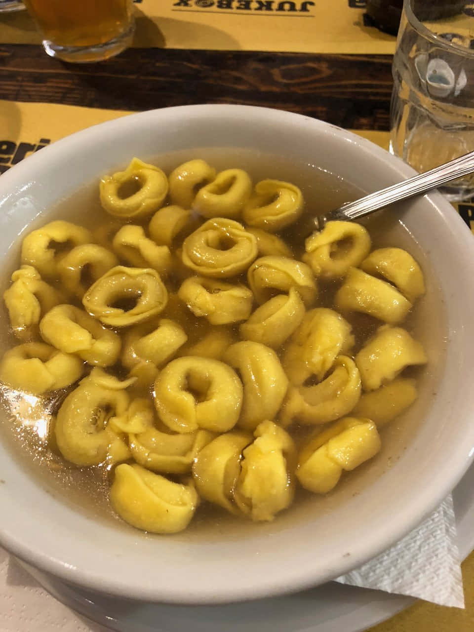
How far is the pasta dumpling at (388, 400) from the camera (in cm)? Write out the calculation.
Endpoints: (353, 414), (416, 385)
Actual size ≈ 2.6 cm
Size in the image = √((416 - 353)² + (414 - 385)²) = 69 px
Focal length ≈ 570 px
Depth = focal length · actual size / size in the image = 570 · 2.6 / 69 = 21.5 cm
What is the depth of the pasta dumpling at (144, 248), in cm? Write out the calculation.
Endpoints: (117, 232), (169, 272)
Actual size ≈ 3.0 cm
Size in the image = √((169 - 117)² + (272 - 232)²) = 66 px
Depth = focal length · actual size / size in the image = 570 · 3.0 / 66 = 25.9 cm
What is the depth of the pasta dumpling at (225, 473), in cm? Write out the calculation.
Endpoints: (239, 432), (225, 510)
Actual size ≈ 2.8 cm
Size in the image = √((239 - 225)² + (510 - 432)²) = 79 px
Depth = focal length · actual size / size in the image = 570 · 2.8 / 79 = 20.2 cm
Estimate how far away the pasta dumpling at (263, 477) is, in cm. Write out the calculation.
Endpoints: (273, 423), (254, 521)
Actual size ≈ 3.4 cm
Size in the image = √((273 - 254)² + (521 - 423)²) = 100 px
Depth = focal length · actual size / size in the image = 570 · 3.4 / 100 = 19.4 cm
